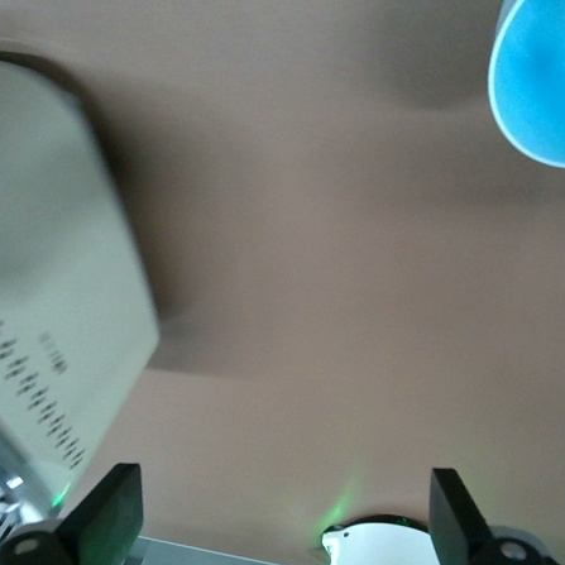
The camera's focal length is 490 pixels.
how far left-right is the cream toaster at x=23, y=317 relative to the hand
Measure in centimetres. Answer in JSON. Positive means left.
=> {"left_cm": 14.3}
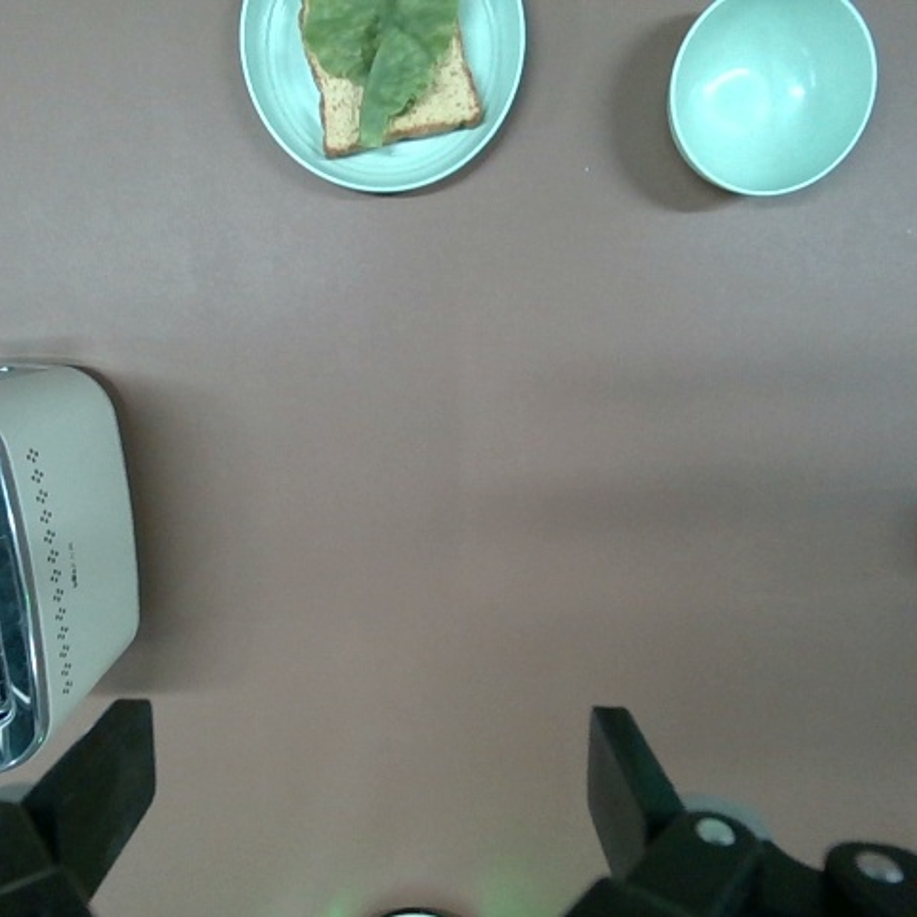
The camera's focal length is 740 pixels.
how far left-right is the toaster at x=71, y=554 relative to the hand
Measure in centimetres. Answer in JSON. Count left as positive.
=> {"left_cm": 22.4}
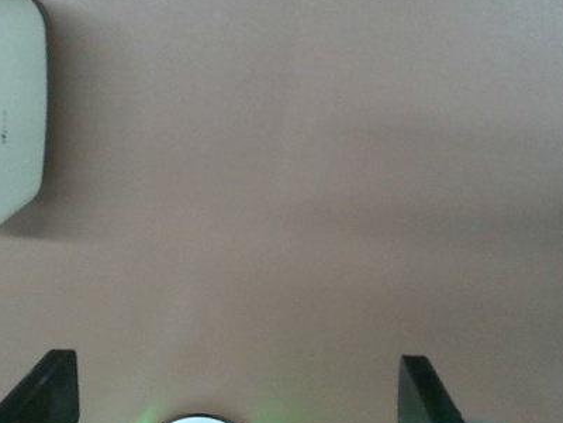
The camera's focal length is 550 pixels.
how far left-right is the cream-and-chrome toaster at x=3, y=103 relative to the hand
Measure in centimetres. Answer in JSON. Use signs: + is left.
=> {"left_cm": 23.8}
